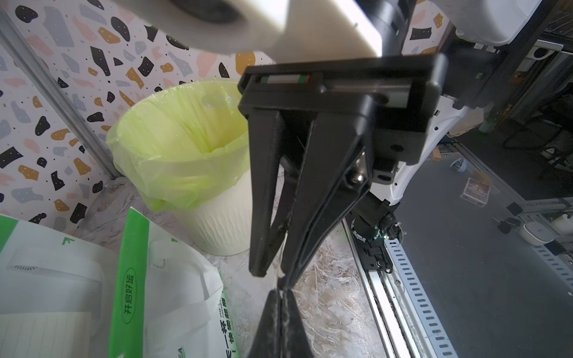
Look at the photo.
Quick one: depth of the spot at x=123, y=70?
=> It's about 0.505 m away.
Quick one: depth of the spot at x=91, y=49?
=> It's about 0.468 m away.
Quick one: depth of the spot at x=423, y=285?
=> It's about 0.458 m away.
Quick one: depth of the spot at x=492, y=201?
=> It's about 0.616 m away.
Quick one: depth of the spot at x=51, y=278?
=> It's about 0.277 m away.
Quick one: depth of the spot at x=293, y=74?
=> It's about 0.104 m away.
